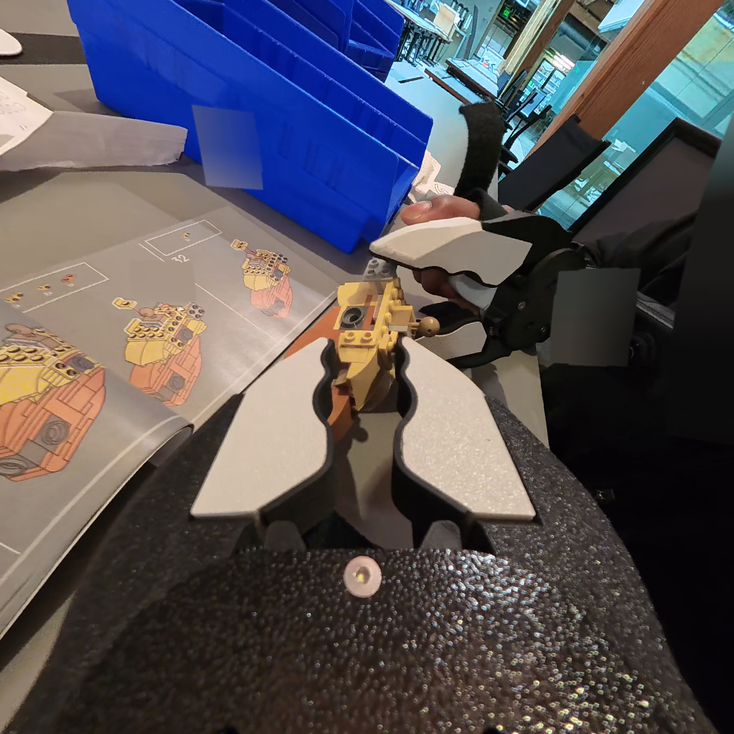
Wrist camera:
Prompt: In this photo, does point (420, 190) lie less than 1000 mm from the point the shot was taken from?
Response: yes

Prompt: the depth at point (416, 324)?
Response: Approximately 153 mm.

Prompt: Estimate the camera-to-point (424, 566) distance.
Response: 50 mm or so.

